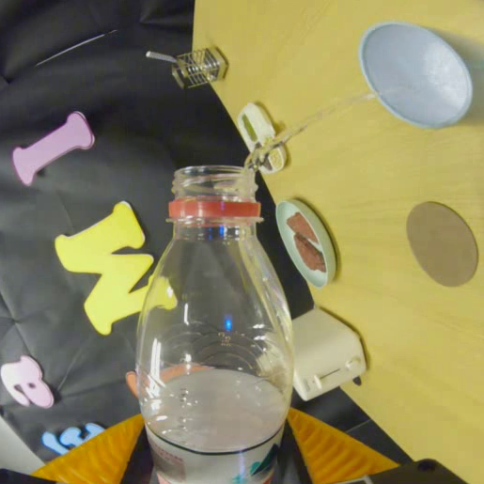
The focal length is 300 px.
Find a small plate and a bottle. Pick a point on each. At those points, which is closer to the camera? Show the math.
Small plate: pixel (291, 206), depth ≈ 51.2 cm
Bottle: pixel (216, 337), depth ≈ 9.0 cm
Depths: 9.0 < 51.2
Answer: bottle
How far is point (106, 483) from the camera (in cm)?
7.1
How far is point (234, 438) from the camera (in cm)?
9.0
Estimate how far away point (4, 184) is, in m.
0.74
